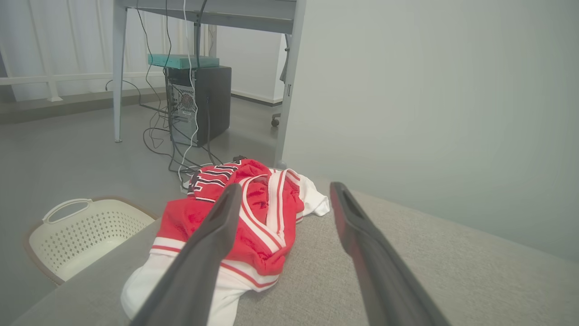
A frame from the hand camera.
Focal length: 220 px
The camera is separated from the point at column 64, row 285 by 8.4 inches.
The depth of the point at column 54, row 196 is 33.1 inches.
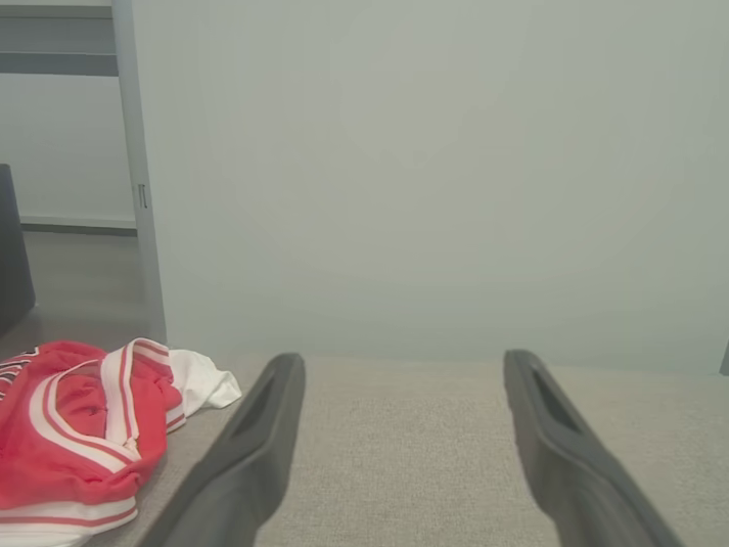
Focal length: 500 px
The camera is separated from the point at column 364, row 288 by 32.0 inches.
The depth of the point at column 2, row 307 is 59.3 inches.
